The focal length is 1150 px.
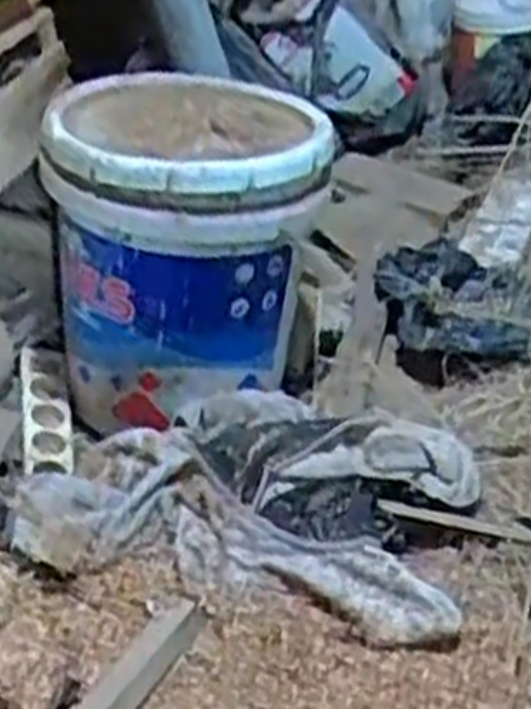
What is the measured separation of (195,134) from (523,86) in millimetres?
712

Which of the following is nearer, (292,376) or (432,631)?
(432,631)

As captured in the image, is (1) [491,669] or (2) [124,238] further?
(2) [124,238]

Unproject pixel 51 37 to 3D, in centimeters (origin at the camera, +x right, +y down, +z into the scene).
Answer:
(-22.3, -32.5, 125.1)

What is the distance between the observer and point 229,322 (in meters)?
1.245

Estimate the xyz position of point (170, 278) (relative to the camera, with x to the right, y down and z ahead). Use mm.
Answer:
(-96, -75, 1188)

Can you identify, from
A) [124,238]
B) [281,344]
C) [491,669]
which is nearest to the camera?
[491,669]

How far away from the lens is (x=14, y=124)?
1258mm

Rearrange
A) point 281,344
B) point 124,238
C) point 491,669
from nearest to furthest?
1. point 491,669
2. point 124,238
3. point 281,344

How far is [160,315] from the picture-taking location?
3.974 feet

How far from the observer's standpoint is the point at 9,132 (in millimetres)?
1246

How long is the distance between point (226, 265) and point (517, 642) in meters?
0.475

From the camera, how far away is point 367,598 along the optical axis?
1057mm

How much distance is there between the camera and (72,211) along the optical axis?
116.1 cm

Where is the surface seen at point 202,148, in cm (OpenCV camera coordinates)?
(-6.5, -20.8, 121.9)

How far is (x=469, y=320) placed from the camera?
1425mm

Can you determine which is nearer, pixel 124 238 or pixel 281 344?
pixel 124 238

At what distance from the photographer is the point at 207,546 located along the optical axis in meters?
1.124

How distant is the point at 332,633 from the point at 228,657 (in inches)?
4.05

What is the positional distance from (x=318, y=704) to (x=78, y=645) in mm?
231

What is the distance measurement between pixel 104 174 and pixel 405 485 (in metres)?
0.426

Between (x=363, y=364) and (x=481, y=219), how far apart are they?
1.162 ft

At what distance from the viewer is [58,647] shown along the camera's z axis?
1.037 m
